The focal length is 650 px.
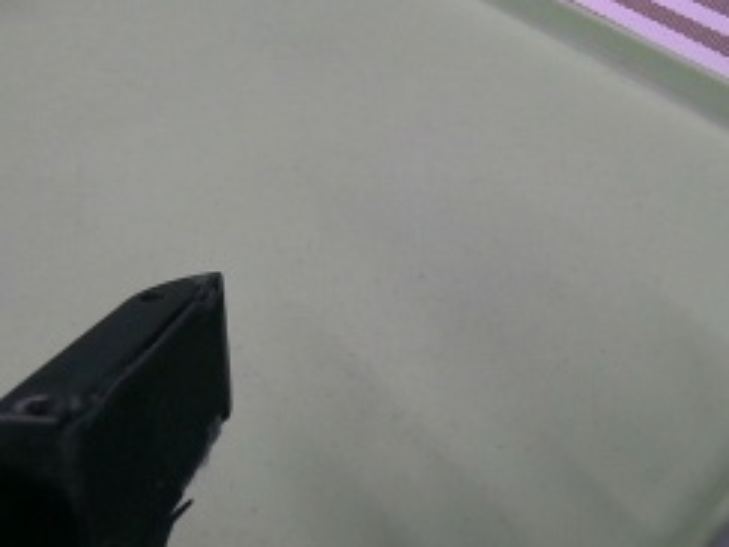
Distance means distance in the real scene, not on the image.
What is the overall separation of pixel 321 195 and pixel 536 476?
0.096 metres

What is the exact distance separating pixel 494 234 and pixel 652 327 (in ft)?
0.152

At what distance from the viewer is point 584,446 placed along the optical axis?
0.132 meters

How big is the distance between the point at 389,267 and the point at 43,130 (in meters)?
0.127

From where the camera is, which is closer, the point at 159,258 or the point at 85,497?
the point at 85,497

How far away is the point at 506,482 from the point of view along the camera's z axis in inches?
5.11

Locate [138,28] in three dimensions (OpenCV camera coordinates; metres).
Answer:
(-0.083, -0.091, 0.249)

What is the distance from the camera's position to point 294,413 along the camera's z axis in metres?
0.145

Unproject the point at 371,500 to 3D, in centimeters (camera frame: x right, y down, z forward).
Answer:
(0.2, 4.5, 13.2)

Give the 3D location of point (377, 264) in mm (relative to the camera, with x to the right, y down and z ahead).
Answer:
(4, -2, 168)

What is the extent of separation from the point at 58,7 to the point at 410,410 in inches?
8.78

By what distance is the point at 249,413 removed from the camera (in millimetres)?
147

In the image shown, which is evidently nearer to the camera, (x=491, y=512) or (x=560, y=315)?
(x=491, y=512)

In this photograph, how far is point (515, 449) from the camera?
13.3 centimetres

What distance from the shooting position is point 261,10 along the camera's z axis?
24.9cm

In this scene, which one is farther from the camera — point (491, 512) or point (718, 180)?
point (718, 180)

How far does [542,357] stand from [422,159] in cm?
7.2

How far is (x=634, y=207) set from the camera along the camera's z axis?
0.554 ft

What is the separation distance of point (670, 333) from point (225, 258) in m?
0.113

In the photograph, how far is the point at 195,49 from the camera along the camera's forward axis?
237mm

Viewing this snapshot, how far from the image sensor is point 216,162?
0.651 ft

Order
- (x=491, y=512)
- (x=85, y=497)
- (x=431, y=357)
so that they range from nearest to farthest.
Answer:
(x=85, y=497)
(x=491, y=512)
(x=431, y=357)

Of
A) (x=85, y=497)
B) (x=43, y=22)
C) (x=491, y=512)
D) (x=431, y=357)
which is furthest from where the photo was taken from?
(x=43, y=22)
